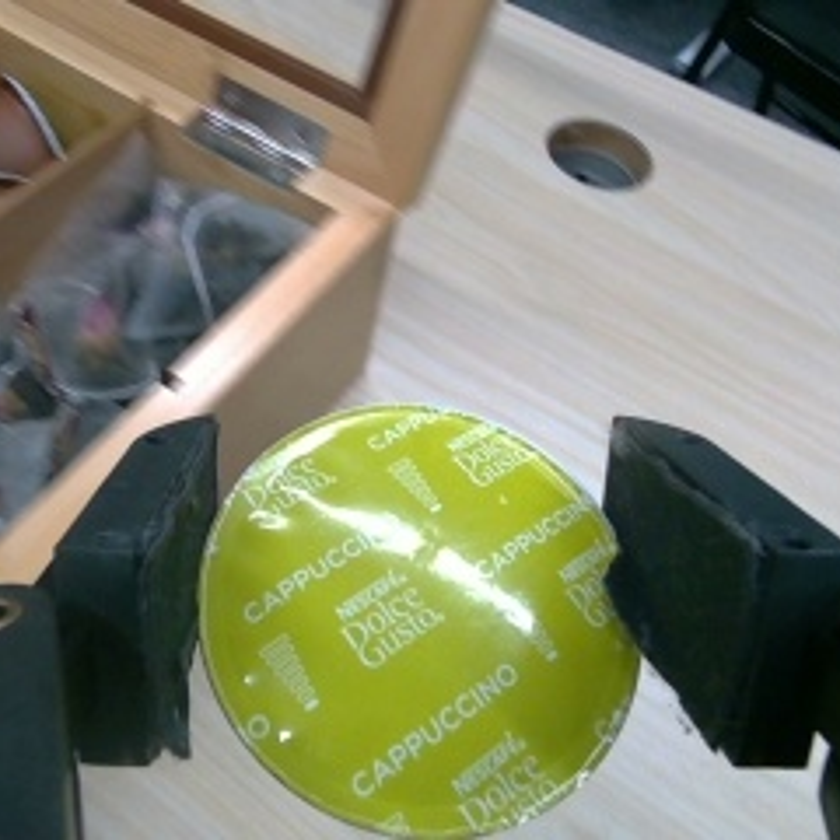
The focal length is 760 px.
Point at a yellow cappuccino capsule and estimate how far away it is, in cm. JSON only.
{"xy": [421, 652], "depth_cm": 7.4}
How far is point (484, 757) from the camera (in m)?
0.071
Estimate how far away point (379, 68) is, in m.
0.194
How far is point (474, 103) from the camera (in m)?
0.358
